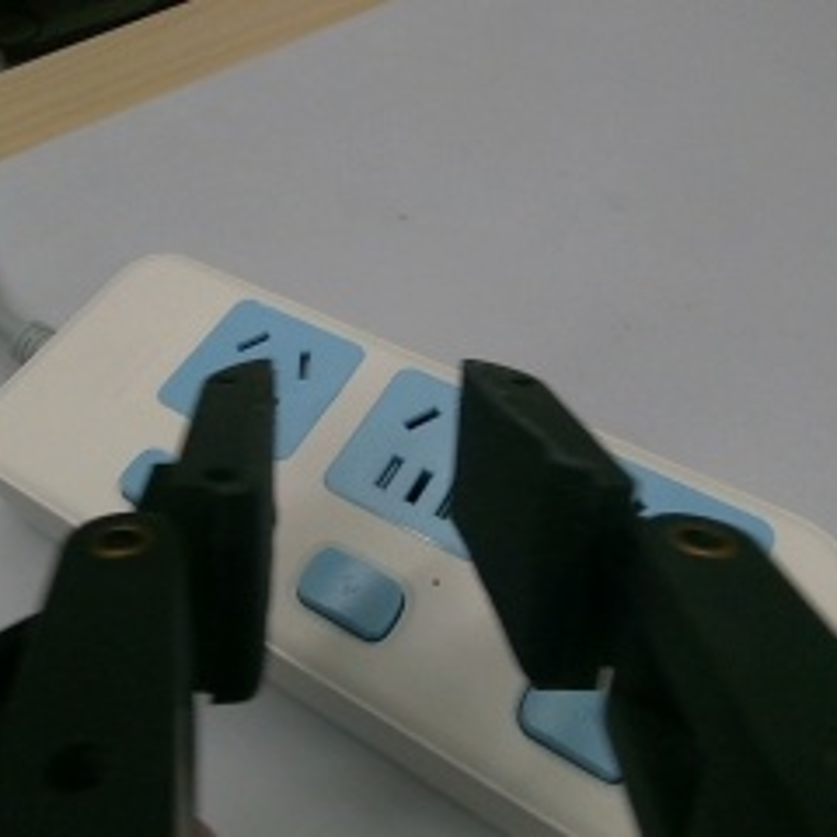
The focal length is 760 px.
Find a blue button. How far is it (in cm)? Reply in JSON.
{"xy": [353, 591], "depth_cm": 13.2}
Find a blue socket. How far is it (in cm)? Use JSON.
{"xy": [413, 462], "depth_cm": 14.7}
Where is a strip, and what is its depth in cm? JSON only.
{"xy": [78, 409], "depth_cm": 16.2}
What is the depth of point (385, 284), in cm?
21.5
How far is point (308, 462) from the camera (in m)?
0.149
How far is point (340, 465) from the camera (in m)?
0.148
